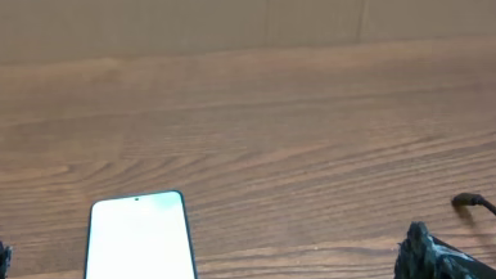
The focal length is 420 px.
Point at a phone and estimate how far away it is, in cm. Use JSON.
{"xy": [140, 266], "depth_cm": 28.9}
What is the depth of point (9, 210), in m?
0.353
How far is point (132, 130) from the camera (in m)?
0.454
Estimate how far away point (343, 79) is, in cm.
54.5
